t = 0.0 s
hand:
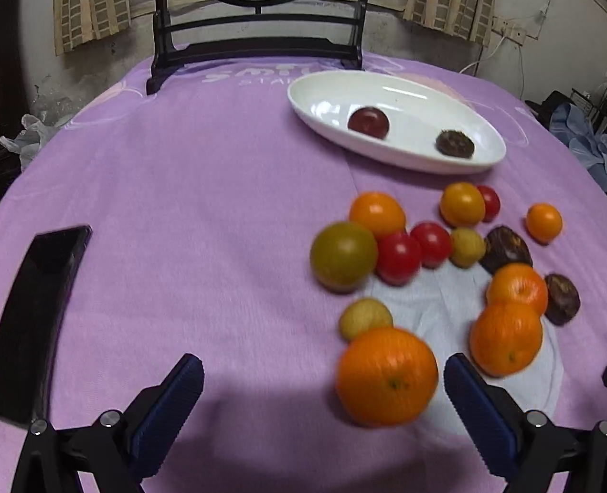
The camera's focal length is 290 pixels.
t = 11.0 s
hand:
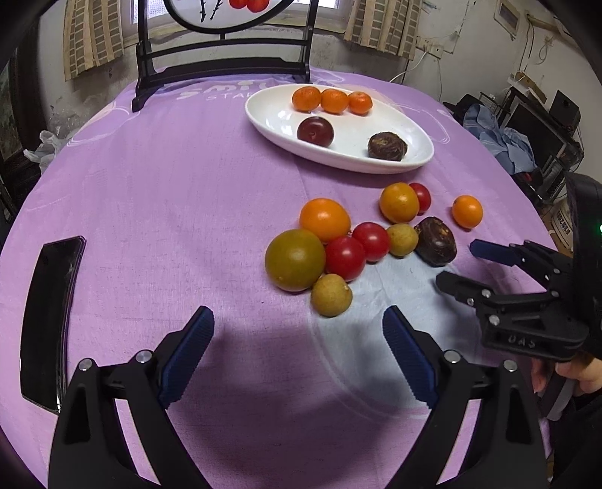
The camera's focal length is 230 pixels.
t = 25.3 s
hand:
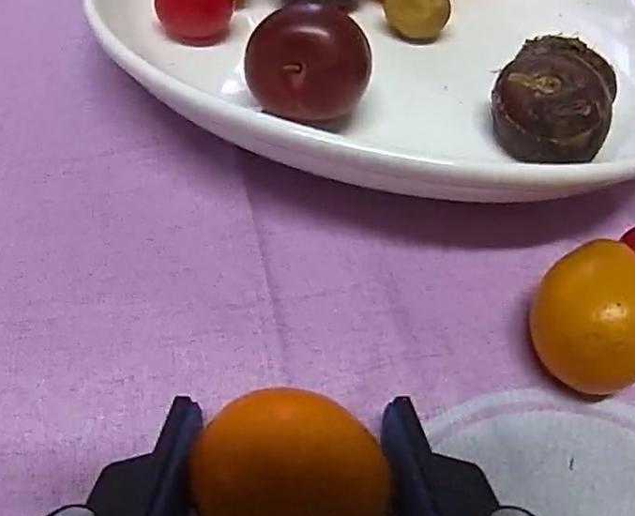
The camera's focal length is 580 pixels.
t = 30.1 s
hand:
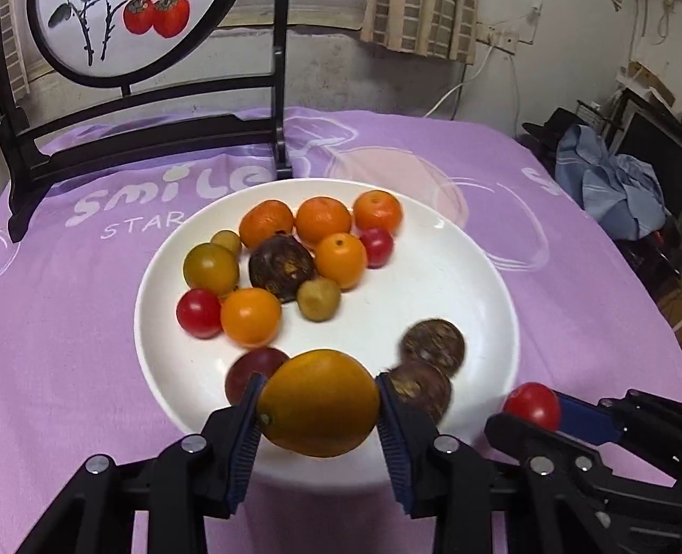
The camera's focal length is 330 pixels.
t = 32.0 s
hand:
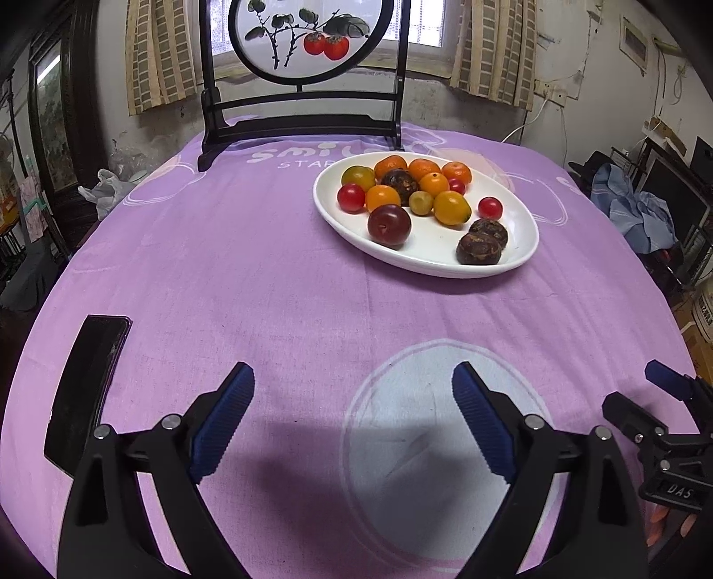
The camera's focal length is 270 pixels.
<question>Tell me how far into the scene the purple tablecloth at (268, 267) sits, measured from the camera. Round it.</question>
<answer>24 centimeters</answer>
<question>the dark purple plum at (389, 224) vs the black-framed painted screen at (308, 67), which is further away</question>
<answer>the black-framed painted screen</answer>
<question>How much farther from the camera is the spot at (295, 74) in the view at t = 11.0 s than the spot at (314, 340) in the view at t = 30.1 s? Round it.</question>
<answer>18 centimeters</answer>
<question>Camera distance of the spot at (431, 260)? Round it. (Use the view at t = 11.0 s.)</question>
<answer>17 centimeters</answer>
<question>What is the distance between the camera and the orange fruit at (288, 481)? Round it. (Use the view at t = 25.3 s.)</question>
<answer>9 centimeters</answer>
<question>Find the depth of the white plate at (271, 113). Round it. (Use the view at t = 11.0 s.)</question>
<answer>28 centimeters</answer>
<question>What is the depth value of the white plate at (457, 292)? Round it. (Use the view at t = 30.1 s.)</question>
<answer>25 centimeters</answer>
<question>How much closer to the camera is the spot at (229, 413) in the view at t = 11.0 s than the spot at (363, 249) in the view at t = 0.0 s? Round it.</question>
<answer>5 centimeters</answer>
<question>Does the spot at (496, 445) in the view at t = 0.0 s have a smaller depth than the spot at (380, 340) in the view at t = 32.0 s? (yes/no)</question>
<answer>yes</answer>
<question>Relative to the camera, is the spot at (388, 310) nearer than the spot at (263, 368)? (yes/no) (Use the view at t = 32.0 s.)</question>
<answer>no</answer>
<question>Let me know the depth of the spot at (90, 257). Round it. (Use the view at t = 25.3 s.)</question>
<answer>15 centimeters</answer>
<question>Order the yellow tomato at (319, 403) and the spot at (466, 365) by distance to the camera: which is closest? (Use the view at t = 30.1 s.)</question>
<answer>the yellow tomato at (319, 403)</answer>
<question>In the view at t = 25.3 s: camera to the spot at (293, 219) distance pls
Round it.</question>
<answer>17 centimeters</answer>
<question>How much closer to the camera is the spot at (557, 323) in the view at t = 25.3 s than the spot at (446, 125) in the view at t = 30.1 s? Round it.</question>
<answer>37 centimeters</answer>
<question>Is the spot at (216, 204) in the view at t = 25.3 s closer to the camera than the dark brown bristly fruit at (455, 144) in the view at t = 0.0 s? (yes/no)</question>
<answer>yes</answer>
